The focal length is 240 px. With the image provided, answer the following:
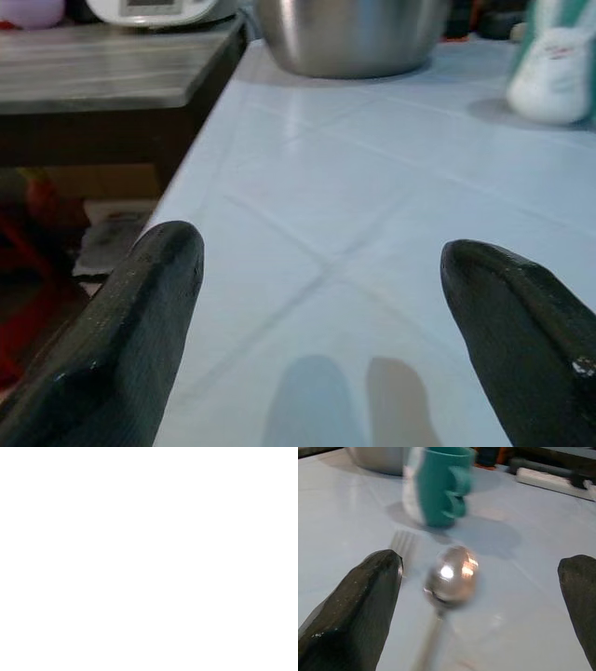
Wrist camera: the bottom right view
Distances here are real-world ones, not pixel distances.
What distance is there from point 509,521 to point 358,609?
326 millimetres

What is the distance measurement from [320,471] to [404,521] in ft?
0.764

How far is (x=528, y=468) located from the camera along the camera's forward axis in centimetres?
58.3

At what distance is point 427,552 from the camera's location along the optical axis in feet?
0.852

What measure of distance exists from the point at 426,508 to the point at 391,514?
0.070 metres

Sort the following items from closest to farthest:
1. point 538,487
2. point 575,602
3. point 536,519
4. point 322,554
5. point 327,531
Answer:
point 575,602
point 322,554
point 327,531
point 536,519
point 538,487

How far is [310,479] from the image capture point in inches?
15.29

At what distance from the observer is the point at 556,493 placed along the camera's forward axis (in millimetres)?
522

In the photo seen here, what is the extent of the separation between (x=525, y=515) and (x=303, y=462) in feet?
1.378

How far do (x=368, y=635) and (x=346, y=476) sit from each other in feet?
1.394

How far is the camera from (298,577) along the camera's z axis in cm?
20.5

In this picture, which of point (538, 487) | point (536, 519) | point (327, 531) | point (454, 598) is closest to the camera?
point (454, 598)

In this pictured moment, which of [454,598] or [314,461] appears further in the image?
[314,461]

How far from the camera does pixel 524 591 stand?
0.231 metres

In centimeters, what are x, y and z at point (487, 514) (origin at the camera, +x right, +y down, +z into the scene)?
(6.3, -6.9, 36.8)

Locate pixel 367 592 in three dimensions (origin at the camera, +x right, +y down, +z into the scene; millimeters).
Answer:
(-22, 9, 68)

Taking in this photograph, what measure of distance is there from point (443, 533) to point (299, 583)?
0.161m

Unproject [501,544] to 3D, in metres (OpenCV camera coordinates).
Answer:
(0.068, -0.019, 0.298)

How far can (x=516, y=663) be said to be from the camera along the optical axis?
16.8 centimetres

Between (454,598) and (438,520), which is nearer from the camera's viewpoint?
(454,598)

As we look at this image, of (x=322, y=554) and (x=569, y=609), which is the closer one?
(x=569, y=609)

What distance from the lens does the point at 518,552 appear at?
290 millimetres

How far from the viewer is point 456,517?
259mm
